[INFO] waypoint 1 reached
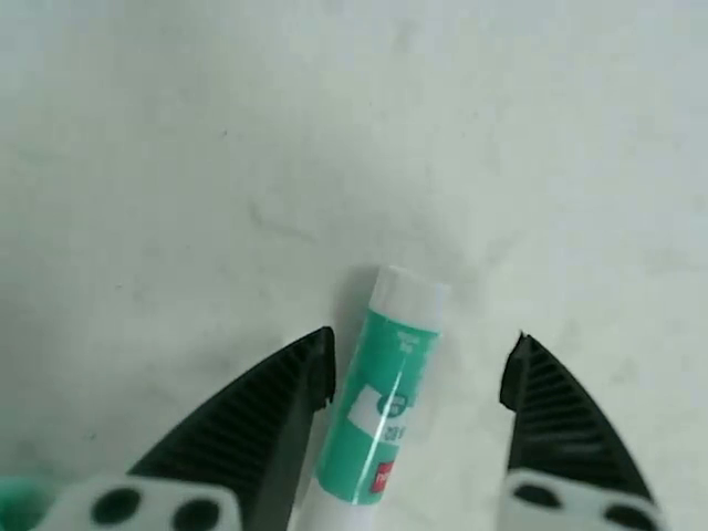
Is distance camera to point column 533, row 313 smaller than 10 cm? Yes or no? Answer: No.
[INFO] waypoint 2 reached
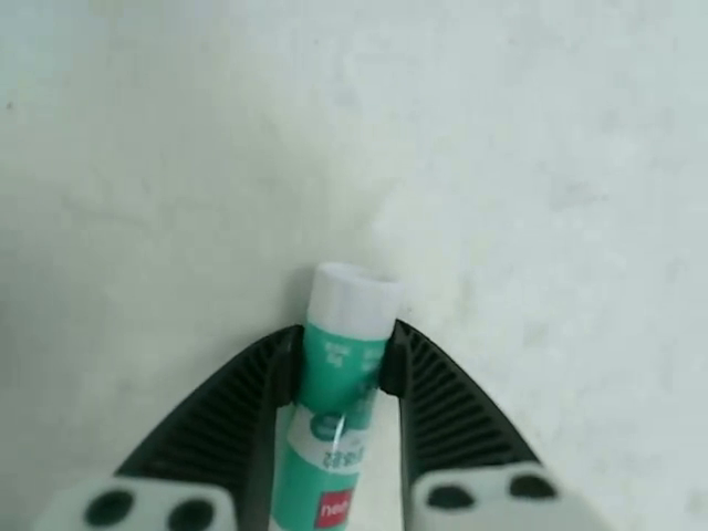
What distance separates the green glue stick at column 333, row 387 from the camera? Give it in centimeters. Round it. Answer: About 13 cm from the camera.
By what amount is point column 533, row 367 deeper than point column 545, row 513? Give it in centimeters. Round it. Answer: 8 cm farther.
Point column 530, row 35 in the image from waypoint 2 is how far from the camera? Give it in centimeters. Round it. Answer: I'd say 13 cm.
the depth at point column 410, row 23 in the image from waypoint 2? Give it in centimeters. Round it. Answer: 13 cm or so.
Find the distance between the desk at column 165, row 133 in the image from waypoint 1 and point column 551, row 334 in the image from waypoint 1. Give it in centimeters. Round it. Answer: Just about 14 cm.
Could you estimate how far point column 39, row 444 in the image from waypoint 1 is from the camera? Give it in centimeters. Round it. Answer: Somewhere near 16 cm.
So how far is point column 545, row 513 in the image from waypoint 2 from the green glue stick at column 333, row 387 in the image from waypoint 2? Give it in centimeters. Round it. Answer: I'd say 6 cm.
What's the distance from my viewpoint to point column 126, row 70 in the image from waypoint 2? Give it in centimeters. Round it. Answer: Roughly 13 cm.
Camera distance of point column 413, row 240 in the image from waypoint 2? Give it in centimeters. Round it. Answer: Somewhere near 14 cm.
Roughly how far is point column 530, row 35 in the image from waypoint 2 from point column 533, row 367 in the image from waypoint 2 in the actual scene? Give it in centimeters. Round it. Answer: I get 9 cm.
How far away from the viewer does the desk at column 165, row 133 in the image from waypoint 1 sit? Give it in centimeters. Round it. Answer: The depth is 15 cm.
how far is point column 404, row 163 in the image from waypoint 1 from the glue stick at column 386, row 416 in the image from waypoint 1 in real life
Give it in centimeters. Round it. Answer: Looks like 8 cm.
